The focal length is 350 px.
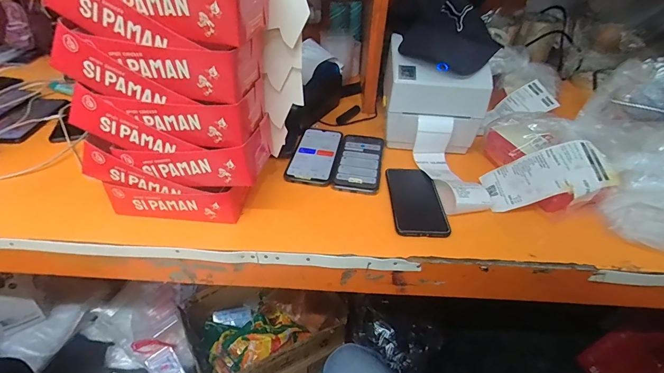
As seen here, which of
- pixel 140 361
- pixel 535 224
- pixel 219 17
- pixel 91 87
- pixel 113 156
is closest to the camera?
pixel 219 17

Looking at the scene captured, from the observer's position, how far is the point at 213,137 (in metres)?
0.42

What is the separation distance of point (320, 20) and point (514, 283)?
86.0 cm

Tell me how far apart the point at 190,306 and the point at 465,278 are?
718 mm

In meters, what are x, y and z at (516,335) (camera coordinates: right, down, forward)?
(0.560, 0.453, 1.063)

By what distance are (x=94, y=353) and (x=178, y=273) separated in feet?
2.73

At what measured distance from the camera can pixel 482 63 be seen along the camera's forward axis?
2.068 feet

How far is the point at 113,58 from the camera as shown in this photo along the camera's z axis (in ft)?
1.21

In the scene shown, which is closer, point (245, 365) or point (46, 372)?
point (245, 365)

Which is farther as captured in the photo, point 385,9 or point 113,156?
point 385,9

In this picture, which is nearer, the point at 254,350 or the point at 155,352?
the point at 254,350

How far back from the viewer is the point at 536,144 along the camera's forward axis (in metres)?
0.58

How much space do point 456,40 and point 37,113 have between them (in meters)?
0.87

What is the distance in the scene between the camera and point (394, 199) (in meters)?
0.55

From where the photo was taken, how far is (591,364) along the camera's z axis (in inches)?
39.02

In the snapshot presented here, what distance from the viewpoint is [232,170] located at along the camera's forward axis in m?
0.44

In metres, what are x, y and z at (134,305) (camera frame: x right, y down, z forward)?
(-0.627, 0.378, 1.107)

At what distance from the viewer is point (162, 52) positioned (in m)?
0.36

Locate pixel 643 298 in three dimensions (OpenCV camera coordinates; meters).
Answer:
(0.439, 0.158, 0.493)

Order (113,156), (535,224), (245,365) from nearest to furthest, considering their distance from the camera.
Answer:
(113,156)
(535,224)
(245,365)

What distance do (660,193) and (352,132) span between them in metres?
0.52

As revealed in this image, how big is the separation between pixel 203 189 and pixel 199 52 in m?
0.18

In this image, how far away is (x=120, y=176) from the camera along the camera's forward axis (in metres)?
0.46
